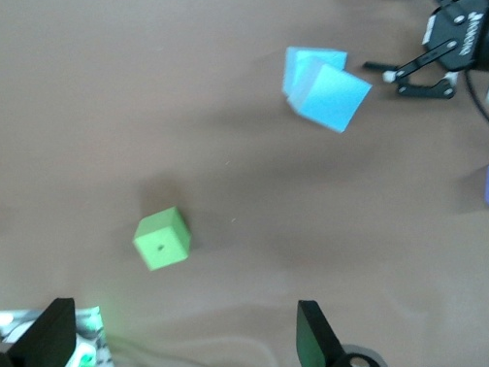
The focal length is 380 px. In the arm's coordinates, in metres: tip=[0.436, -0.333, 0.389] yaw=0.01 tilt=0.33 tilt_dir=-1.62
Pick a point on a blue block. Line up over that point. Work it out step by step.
Blue block: at (328, 94)
Spot straight below the gripper: (208, 94)
Offset right in the image ≈ 0.134 m
Offset up in the image ≈ 0.026 m
Image right, in the arm's axes = (cos(yaw), sin(yaw)) = (cos(0.01), sin(0.01)) = (1.000, 0.010)
Image up, in the arm's axes = (-sin(yaw), cos(yaw)) = (-0.010, 1.000)
Move = offset right × image right + offset up × image up = 0.134 × (1.000, 0.010) + 0.026 × (-0.010, 1.000) = (0.134, 0.027) m
New position = tip + move = (0.436, -0.333) + (0.134, 0.027) = (0.570, -0.306) m
Length of the move = √(0.134² + 0.027²) = 0.137 m
Lined up before the move (within 0.02 m)? 0.137 ≥ 0.02, so no
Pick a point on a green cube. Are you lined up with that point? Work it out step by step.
Green cube: at (162, 237)
Spot straight below the gripper: (208, 94)
Offset right in the image ≈ -0.070 m
Offset up in the image ≈ -0.191 m
Image right, in the arm's axes = (cos(yaw), sin(yaw)) = (cos(0.01), sin(0.01)) = (1.000, 0.010)
Image up, in the arm's axes = (-sin(yaw), cos(yaw)) = (-0.010, 1.000)
Move = offset right × image right + offset up × image up = -0.070 × (1.000, 0.010) + (-0.191) × (-0.010, 1.000) = (-0.068, -0.192) m
New position = tip + move = (0.436, -0.333) + (-0.068, -0.192) = (0.368, -0.525) m
Length of the move = √((-0.068)² + (-0.192)²) = 0.204 m
Lined up (within 0.02 m)? 0.204 ≥ 0.02, so no
